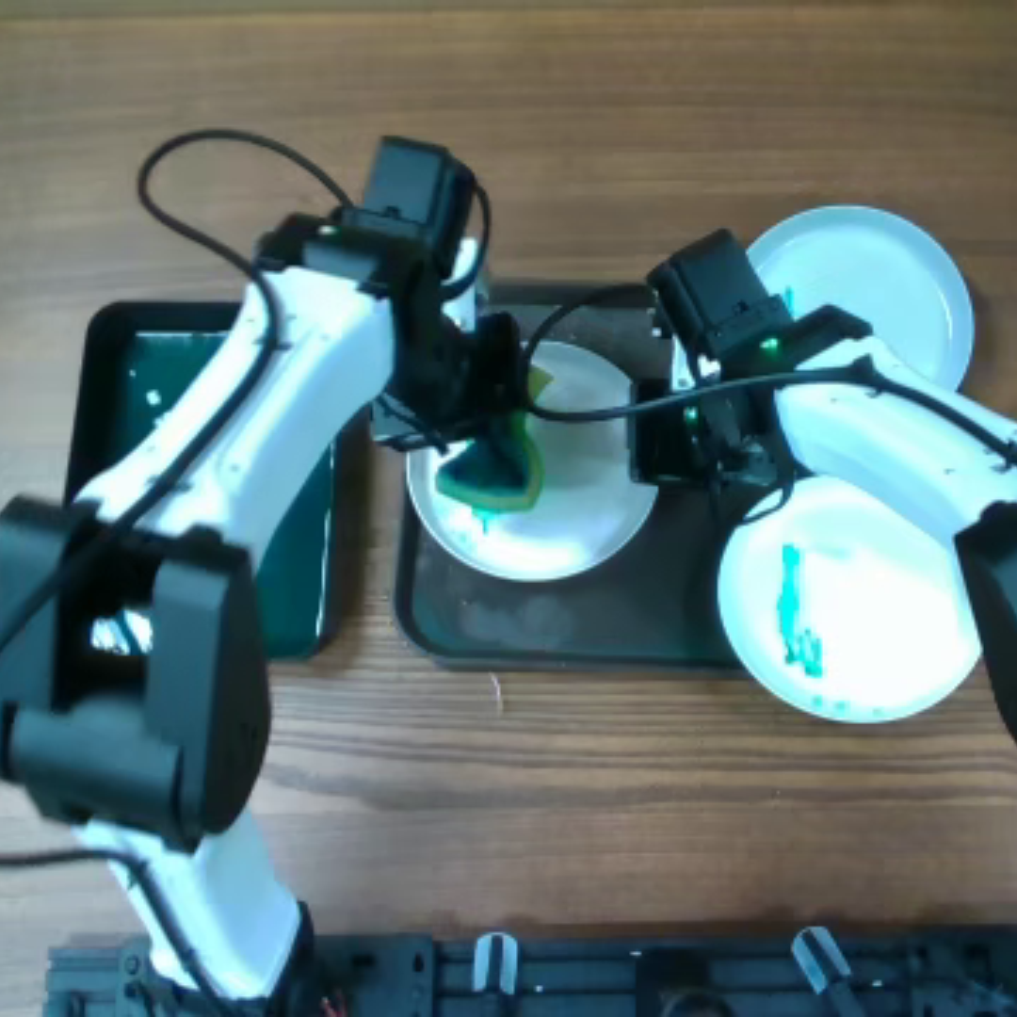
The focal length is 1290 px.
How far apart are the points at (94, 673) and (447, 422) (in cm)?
33.0
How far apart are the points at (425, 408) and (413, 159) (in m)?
0.146
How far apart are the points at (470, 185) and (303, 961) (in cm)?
43.7
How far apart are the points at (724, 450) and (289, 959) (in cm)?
38.2
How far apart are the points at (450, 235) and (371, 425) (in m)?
0.144
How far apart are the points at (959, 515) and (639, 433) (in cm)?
33.1
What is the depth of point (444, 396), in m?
0.754
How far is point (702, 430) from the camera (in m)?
0.800
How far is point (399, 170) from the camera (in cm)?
68.6
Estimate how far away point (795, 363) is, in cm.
65.9
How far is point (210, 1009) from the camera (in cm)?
68.0
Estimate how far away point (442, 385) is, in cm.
74.2
